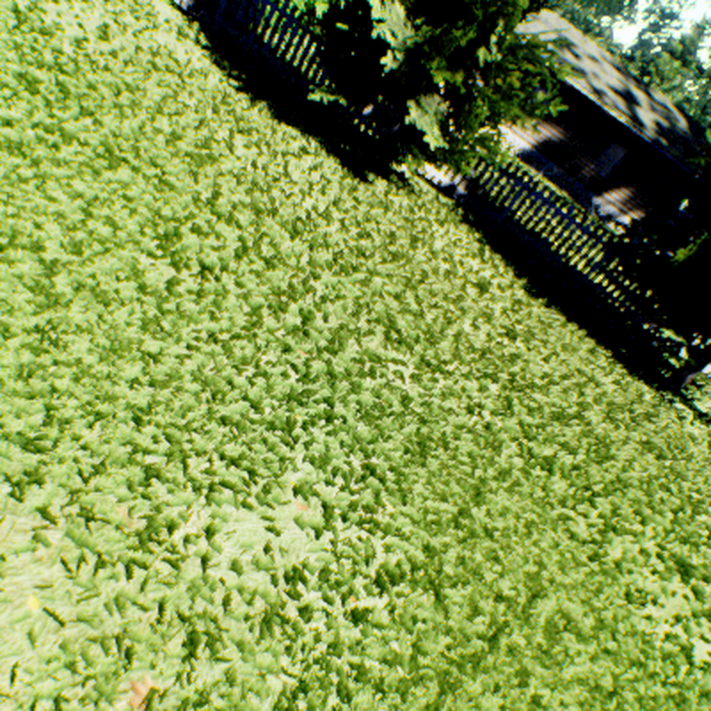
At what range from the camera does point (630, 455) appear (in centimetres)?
711

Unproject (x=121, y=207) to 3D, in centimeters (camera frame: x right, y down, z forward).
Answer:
(-200, -124, 490)

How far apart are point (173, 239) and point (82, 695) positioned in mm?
3819

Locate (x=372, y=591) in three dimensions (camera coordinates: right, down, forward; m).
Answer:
(0.09, 1.36, 3.15)

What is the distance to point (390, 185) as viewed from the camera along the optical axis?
36.6ft

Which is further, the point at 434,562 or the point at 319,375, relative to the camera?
the point at 319,375

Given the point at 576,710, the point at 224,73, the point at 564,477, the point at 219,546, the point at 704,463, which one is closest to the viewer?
the point at 219,546

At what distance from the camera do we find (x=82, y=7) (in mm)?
8675

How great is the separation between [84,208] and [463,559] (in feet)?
12.8

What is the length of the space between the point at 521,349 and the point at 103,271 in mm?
5582

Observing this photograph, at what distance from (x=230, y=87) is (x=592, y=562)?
9.38 metres

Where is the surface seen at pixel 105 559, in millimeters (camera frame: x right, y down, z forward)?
(-1120, 916, 2412)

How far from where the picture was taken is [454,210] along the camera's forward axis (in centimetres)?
1272

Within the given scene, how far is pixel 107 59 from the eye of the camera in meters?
7.64

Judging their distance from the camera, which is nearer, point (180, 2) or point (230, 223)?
point (230, 223)

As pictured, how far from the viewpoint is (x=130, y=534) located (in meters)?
2.63

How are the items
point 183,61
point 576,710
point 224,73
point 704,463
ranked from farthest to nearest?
point 224,73, point 183,61, point 704,463, point 576,710

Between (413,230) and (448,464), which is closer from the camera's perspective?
(448,464)

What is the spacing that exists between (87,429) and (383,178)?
9.15 m

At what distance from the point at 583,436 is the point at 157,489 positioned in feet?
17.5

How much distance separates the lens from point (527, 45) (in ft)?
30.0

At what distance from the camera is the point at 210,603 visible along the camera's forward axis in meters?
2.58

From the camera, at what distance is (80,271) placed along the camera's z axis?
12.7 ft
